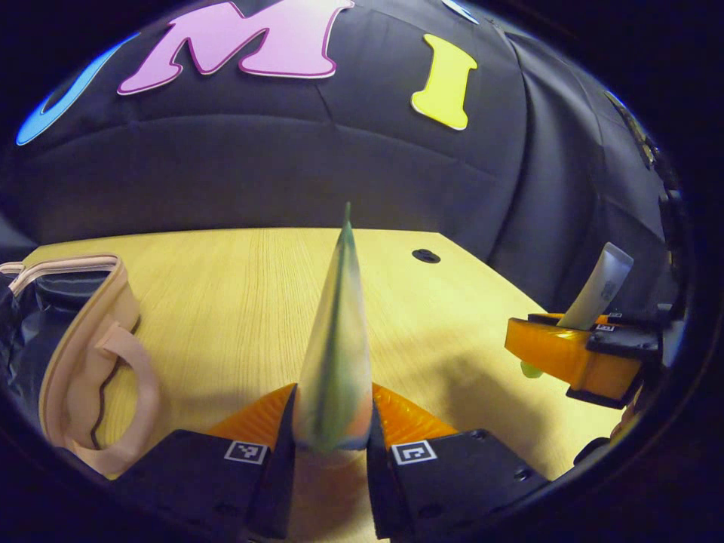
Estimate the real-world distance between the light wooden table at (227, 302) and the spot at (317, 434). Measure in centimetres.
20.3 centimeters.

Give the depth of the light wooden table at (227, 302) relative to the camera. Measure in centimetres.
23.0 centimeters.

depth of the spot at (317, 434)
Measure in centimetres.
7.8 centimeters.

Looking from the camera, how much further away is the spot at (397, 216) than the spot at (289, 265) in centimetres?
15.6 centimeters.

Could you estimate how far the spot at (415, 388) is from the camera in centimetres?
18.3 centimeters.

